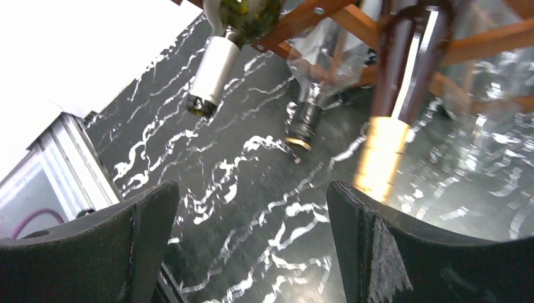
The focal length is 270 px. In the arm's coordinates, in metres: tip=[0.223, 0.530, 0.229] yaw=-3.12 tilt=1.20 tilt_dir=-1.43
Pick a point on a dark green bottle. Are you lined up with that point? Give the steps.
Dark green bottle: pixel (244, 19)
Spot straight below the gripper: (309, 216)
Error right in the picture ~ -0.025 m
Error up in the picture ~ 0.160 m
Picture right, in the arm's axes = (cos(yaw), sin(yaw)) = (cos(-3.12), sin(-3.12)) = (-1.000, -0.022)
Picture up, in the arm's axes = (-sin(yaw), cos(yaw)) = (0.022, -1.000)
Move = error right * picture right + error up * picture up = -0.025 * (-1.000, -0.022) + 0.160 * (0.022, -1.000) = (0.029, -0.159) m
New position = tip + move = (0.223, 0.530) + (0.029, -0.159) = (0.252, 0.371) m
Distance to move = sqrt(0.029**2 + (-0.159)**2) = 0.162 m
Lined up (within 0.02 m)? 0.162 >= 0.02, so no
